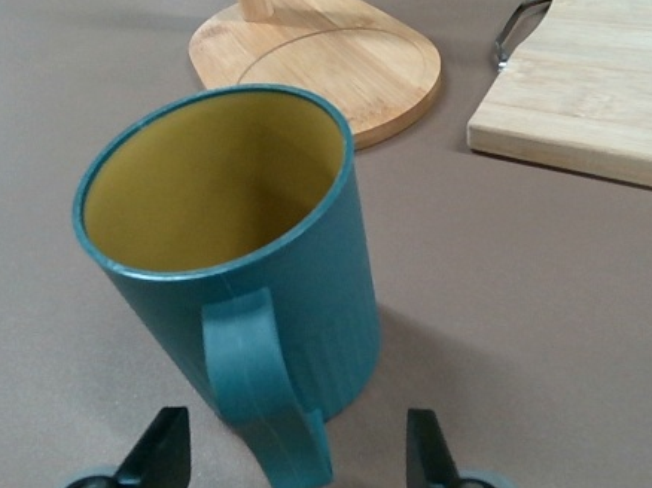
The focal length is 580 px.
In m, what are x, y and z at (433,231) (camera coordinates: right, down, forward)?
(0.050, -0.006, 0.265)

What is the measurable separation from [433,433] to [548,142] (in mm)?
178

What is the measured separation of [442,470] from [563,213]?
0.550 feet

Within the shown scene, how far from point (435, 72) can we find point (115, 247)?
0.755 feet

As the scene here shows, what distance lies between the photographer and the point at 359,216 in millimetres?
171

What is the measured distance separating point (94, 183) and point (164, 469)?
0.09 m

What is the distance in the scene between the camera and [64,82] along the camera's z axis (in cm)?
44.3

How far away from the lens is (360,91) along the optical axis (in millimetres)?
341

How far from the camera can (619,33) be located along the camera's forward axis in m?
0.32

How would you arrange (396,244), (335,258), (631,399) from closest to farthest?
(335,258) < (631,399) < (396,244)

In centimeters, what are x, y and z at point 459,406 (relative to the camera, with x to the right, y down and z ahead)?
(4.7, 5.8, 20.5)

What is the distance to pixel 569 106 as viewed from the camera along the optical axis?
11.10 inches

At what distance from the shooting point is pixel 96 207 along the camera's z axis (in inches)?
6.81

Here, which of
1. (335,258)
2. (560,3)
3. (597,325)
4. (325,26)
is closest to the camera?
(335,258)

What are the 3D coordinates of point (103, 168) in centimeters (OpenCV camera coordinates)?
(-6.9, -2.3, 18.0)

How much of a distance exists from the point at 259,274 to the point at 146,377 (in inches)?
4.86

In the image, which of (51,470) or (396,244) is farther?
(396,244)

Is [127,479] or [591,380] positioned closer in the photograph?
[127,479]

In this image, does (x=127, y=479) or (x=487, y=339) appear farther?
(x=487, y=339)

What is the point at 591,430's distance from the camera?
0.19 meters

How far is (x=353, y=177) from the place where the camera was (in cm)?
16.1

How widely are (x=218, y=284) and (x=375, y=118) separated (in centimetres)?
20.0

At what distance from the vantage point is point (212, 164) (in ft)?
0.70
